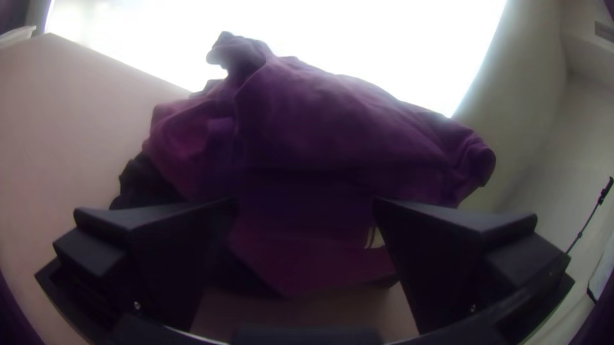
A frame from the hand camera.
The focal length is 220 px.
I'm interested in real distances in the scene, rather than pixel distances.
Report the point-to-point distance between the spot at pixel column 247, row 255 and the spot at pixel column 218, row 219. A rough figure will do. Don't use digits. Seventy-four millimetres.
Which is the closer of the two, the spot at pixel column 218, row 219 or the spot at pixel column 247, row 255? The spot at pixel column 218, row 219.
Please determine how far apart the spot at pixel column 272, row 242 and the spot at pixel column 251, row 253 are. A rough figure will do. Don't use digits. Nineteen millimetres.
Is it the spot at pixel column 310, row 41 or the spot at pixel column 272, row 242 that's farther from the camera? The spot at pixel column 310, row 41.
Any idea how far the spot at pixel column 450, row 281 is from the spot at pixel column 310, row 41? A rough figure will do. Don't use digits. Six hundred thirty-one millimetres.
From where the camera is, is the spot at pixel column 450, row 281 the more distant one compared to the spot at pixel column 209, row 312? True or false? False.
